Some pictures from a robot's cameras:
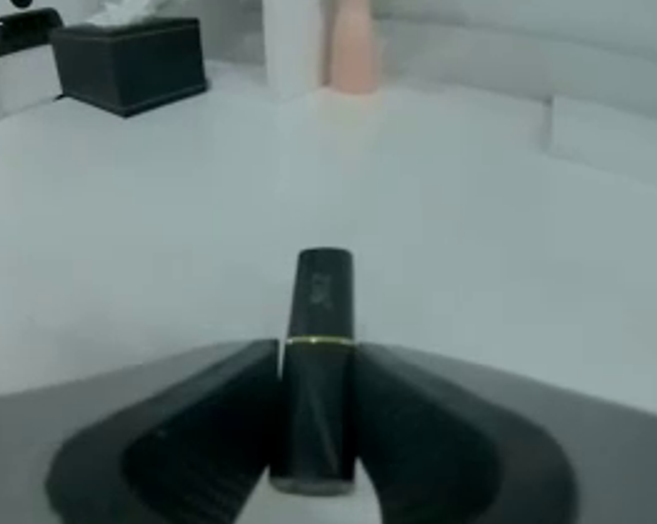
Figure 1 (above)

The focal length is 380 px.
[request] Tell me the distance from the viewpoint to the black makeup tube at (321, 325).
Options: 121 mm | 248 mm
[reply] 121 mm
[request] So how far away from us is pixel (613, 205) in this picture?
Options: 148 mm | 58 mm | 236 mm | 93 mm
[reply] 236 mm
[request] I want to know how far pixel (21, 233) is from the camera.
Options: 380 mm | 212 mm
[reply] 212 mm
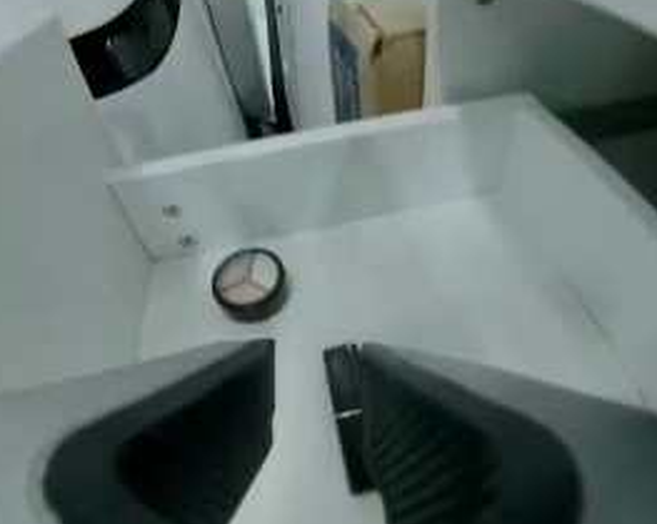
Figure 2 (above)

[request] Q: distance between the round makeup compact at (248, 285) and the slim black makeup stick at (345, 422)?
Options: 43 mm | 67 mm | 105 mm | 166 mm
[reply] 105 mm
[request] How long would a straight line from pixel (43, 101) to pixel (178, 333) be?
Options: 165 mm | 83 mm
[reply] 165 mm
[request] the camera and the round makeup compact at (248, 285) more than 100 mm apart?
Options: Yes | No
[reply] Yes
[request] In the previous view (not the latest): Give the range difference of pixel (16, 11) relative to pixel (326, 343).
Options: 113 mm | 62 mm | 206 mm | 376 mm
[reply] 376 mm
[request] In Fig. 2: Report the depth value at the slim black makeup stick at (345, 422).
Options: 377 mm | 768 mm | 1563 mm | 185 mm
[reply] 185 mm
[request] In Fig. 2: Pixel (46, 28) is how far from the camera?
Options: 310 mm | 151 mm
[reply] 151 mm
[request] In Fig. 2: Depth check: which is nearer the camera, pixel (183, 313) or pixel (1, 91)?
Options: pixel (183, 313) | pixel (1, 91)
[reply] pixel (1, 91)
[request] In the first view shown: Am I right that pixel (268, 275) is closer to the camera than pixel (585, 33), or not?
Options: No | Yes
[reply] Yes
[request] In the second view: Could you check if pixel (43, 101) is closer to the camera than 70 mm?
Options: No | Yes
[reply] No
